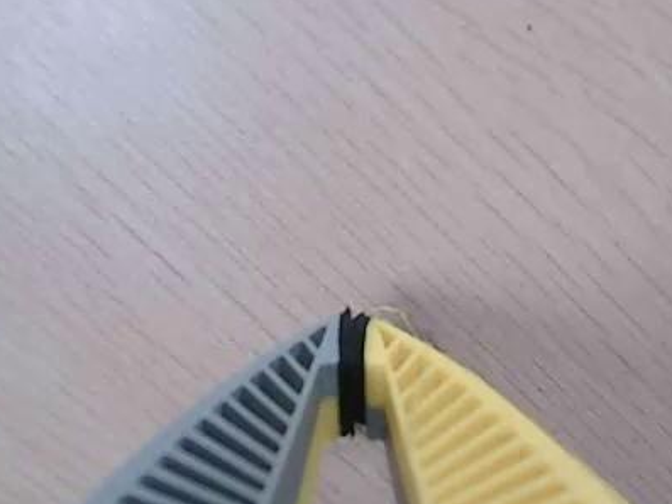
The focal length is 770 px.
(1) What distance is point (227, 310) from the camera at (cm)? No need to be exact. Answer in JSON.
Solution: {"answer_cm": 14}
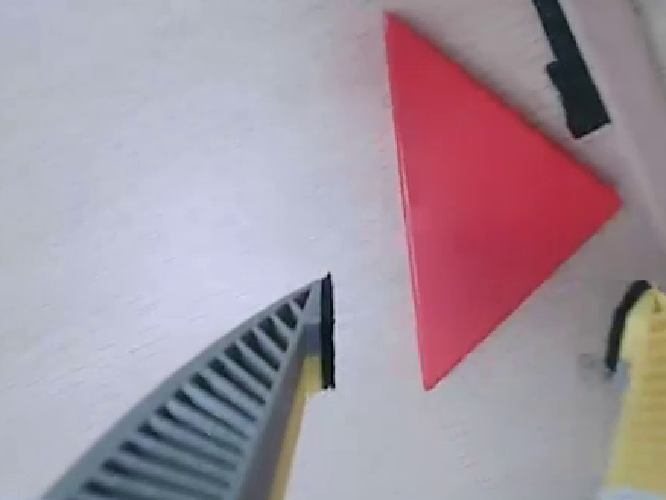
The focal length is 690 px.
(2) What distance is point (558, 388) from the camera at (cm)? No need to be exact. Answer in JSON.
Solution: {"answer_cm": 18}
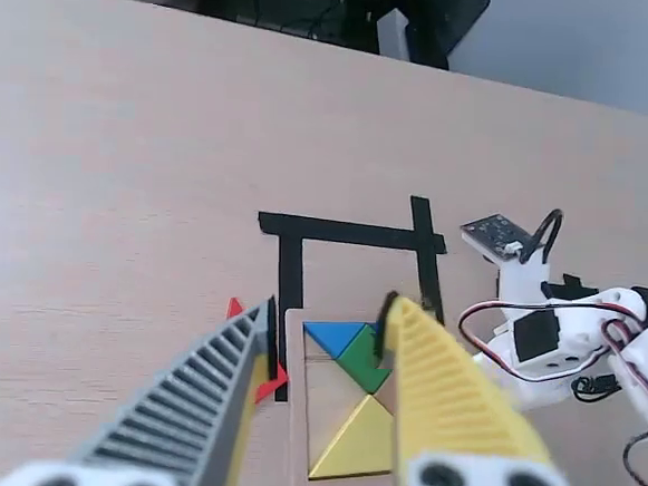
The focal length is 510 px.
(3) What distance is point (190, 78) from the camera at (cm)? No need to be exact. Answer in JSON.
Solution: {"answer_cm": 48}
